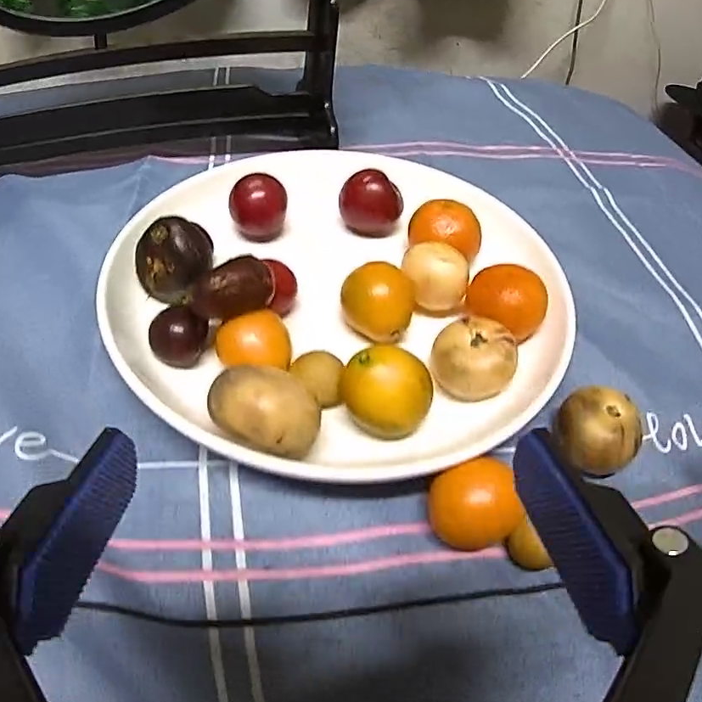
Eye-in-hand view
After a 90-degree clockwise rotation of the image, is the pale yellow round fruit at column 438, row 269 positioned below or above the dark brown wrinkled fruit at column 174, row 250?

below

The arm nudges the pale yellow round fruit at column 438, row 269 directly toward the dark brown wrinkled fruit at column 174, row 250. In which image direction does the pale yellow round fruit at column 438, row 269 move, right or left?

left

